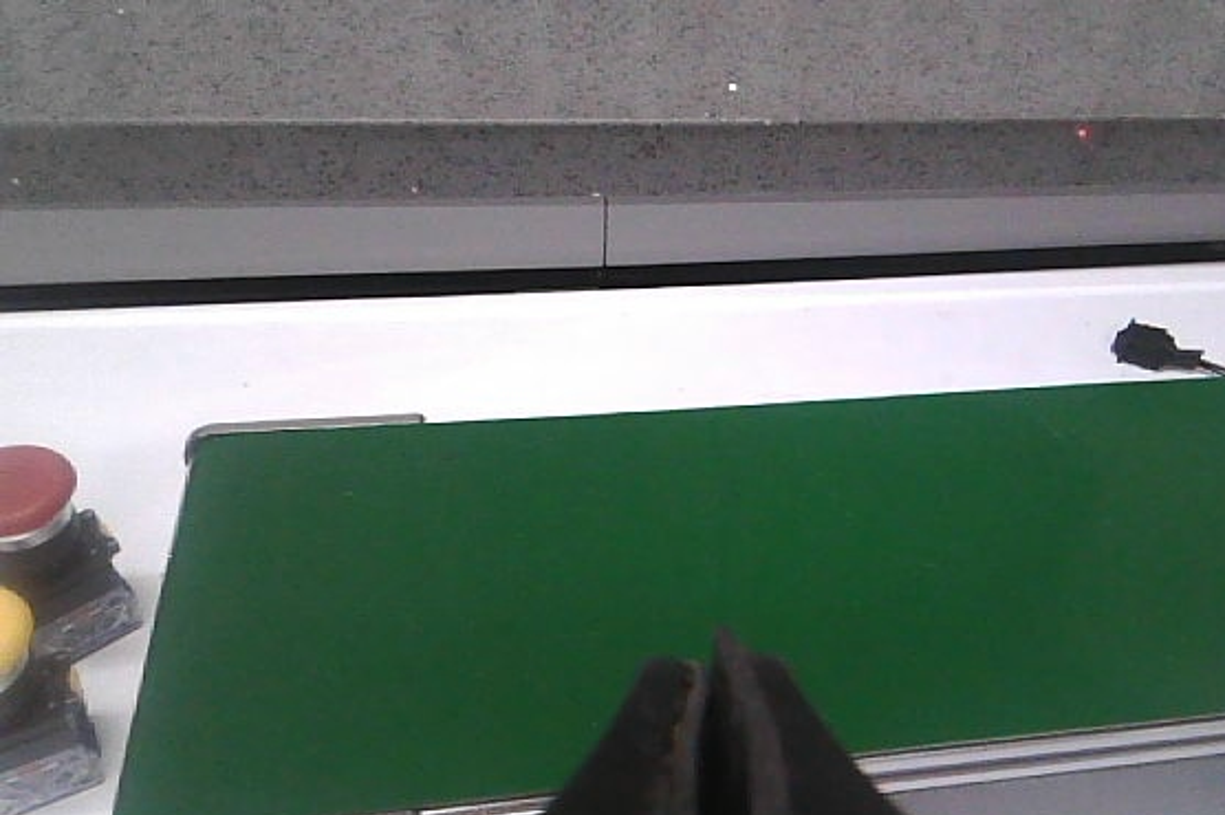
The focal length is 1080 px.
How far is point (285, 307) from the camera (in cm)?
53.2
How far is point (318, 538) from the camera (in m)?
0.35
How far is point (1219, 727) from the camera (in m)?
0.33
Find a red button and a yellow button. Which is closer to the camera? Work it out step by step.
Red button: pixel (34, 496), depth ≈ 34.4 cm
Yellow button: pixel (12, 635), depth ≈ 30.9 cm
Depths: 30.9 < 34.4
Closer to the camera: yellow button
